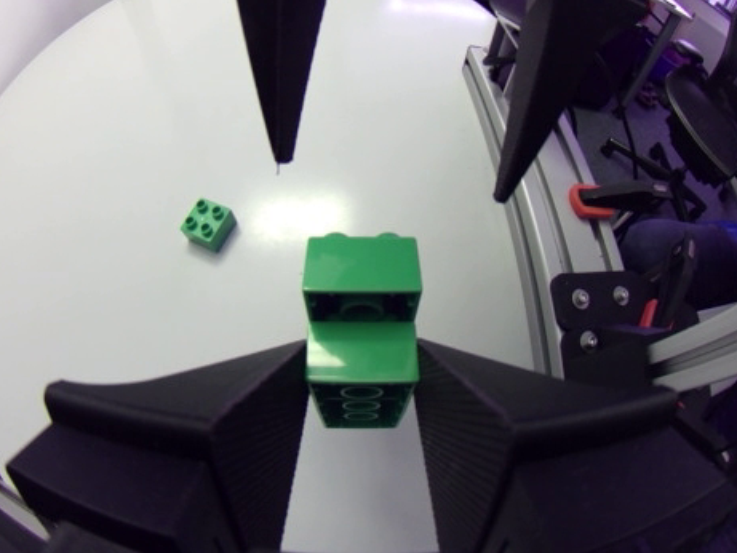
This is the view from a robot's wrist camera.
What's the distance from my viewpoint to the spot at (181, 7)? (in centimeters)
Around 43.2 cm.
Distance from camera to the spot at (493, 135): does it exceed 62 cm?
No.
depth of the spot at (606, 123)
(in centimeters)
Around 136.4 cm.
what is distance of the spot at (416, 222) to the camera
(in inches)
Around 11.1 in.
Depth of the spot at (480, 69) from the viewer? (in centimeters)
Around 31.1 cm.
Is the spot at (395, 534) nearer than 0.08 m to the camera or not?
No.
